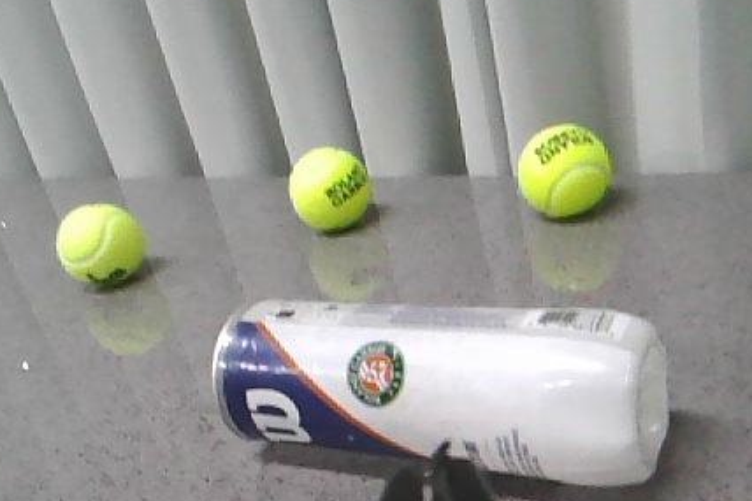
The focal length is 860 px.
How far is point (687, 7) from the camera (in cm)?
63.3
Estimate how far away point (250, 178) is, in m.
0.930
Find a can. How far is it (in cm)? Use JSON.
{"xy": [550, 394], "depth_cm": 34.5}
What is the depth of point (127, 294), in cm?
69.8
